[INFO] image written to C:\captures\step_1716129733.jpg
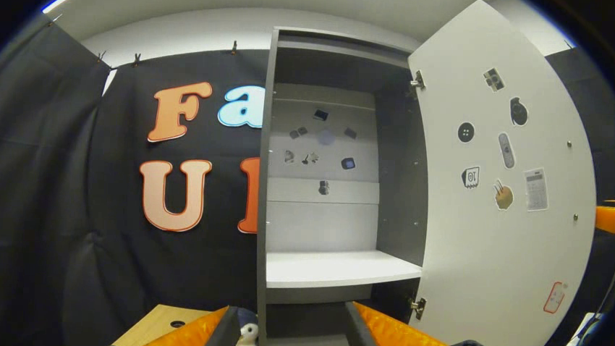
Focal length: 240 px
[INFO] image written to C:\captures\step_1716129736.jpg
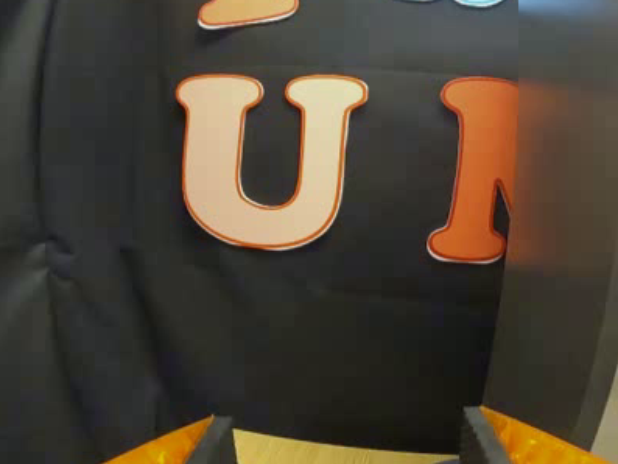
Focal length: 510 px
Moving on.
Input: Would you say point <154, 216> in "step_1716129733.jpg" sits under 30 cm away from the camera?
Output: no
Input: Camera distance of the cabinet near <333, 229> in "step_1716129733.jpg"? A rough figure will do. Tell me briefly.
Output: 67 cm from the camera.
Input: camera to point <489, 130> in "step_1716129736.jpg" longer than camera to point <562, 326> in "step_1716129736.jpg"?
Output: yes
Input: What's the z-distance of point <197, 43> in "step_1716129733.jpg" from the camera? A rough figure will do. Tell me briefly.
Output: Maybe 97 cm.
